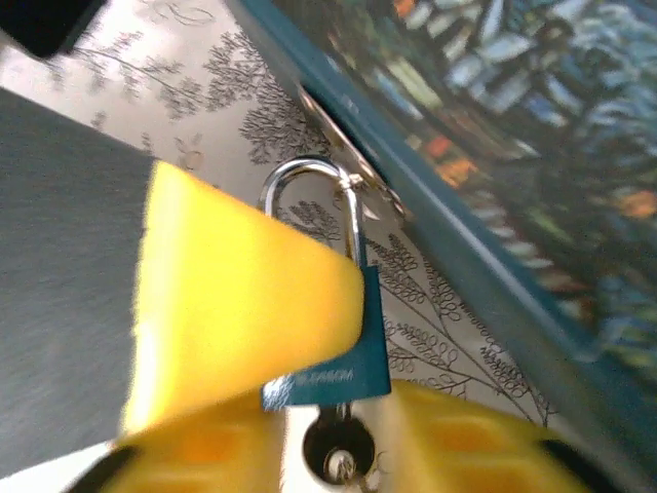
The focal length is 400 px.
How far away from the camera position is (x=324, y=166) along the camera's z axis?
0.092 m

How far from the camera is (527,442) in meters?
0.063

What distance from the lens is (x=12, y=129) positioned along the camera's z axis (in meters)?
0.053

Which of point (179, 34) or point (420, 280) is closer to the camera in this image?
point (420, 280)

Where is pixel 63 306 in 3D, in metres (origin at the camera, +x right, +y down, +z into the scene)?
(-0.034, 0.008, 0.050)

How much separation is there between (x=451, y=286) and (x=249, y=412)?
0.063 meters

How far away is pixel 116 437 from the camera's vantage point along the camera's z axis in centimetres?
4.9

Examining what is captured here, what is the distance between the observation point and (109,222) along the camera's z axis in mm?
52

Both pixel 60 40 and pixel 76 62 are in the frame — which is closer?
pixel 60 40

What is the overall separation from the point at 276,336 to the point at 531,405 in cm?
7.6

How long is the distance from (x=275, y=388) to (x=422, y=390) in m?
0.032

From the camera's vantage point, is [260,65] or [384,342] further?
[260,65]

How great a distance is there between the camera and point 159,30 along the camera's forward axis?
0.173 meters

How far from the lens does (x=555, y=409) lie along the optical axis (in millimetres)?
97

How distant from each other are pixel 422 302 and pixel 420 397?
38 millimetres

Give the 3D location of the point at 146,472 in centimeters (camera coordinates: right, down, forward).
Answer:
(-2.7, 3.3, 5.7)

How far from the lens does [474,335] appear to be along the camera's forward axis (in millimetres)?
108

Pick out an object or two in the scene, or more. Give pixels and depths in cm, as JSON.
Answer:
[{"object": "inserted thin metal key", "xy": [336, 452], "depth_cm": 7.3}, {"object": "small teal padlock", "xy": [350, 382], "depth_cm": 7.1}]
